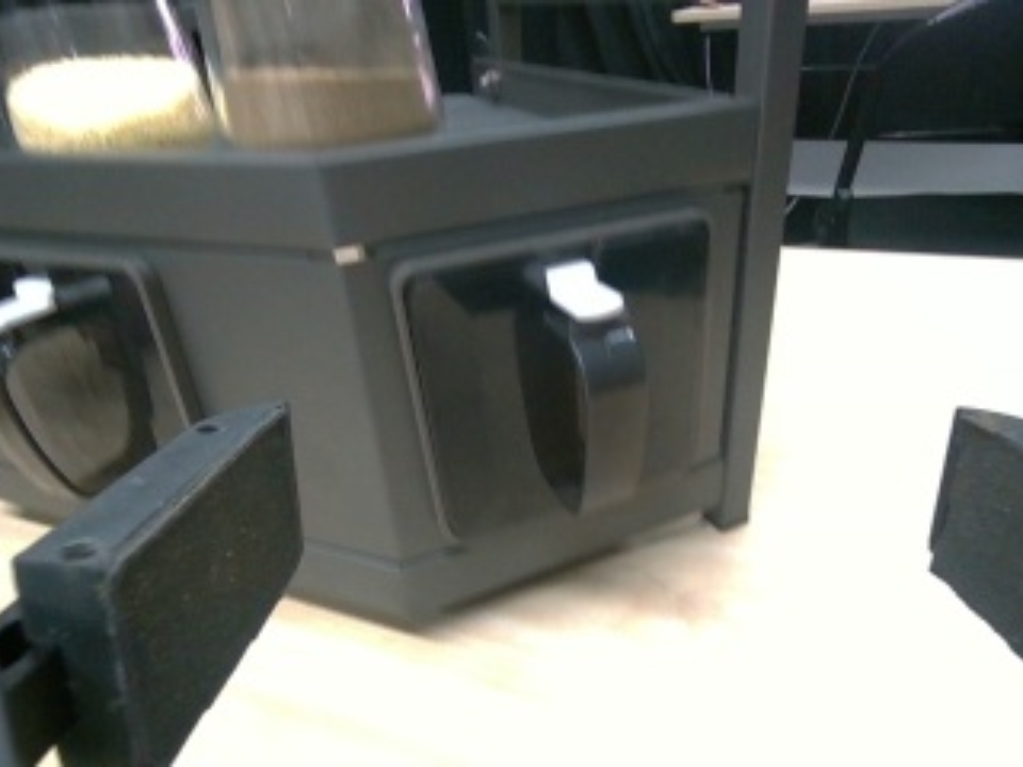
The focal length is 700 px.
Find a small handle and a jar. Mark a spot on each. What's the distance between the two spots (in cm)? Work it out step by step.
Small handle: at (580, 356), depth ≈ 15.5 cm
Jar: at (321, 62), depth ≈ 17.5 cm
Gap in the image plane ≈ 9.9 cm
Depth gap = 17.5 - 15.5 = 2.0 cm
Distance = √(gap in the image plane² + depth gap²) = √(9.9² + 2.0²) = 10.1 cm
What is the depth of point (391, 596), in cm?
19.9
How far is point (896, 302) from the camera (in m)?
0.425
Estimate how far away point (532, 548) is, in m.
0.212
